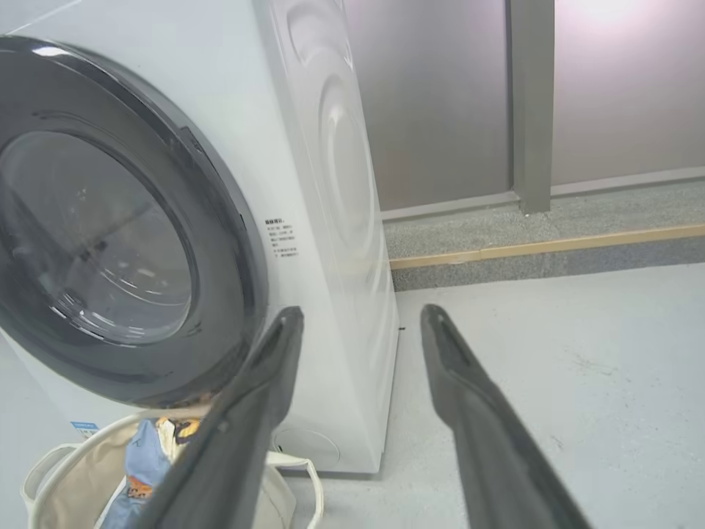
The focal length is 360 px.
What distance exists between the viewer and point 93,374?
0.55m

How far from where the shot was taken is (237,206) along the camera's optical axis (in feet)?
1.31

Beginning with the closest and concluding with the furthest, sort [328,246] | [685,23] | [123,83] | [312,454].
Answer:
[123,83]
[328,246]
[312,454]
[685,23]

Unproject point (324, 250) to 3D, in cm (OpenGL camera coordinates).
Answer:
(-3.5, 1.8, -45.1)

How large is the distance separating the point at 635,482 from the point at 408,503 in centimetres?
35.4

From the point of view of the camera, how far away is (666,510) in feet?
1.59

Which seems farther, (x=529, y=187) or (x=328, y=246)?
(x=529, y=187)

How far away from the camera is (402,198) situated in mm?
1384

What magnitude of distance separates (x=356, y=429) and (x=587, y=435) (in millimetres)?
414

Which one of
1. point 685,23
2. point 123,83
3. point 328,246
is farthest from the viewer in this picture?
point 685,23

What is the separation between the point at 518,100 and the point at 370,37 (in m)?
0.52

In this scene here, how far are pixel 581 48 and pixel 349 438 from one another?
1270 millimetres

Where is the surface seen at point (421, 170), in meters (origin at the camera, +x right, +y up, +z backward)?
(0.255, 0.348, -1.327)

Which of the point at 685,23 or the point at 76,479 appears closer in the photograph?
the point at 76,479

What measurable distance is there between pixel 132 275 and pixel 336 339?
323 millimetres

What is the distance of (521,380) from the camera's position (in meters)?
0.76

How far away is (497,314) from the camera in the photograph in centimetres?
97.6

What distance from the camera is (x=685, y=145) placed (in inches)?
44.86

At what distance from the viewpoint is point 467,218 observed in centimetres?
129.8

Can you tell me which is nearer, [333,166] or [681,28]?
[333,166]

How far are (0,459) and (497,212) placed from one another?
1631 millimetres

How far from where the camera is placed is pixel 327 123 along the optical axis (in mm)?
512

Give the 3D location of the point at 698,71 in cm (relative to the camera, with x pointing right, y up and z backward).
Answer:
(107.0, 59.9, -103.7)
